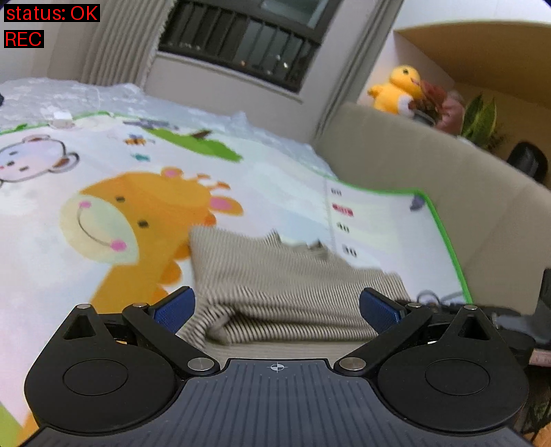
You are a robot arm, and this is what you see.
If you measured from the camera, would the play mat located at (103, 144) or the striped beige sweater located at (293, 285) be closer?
The striped beige sweater

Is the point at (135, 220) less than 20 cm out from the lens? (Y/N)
N

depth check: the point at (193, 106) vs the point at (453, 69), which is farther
The point at (193, 106)

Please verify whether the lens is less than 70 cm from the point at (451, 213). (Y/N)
Y

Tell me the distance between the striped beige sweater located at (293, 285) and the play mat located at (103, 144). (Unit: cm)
About 46.9 cm

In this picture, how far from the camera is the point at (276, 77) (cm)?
About 189.2 cm

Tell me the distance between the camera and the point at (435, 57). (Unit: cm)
About 100.0 cm

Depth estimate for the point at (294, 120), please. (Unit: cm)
About 200.3 cm

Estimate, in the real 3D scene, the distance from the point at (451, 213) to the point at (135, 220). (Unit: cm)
About 60.0 cm

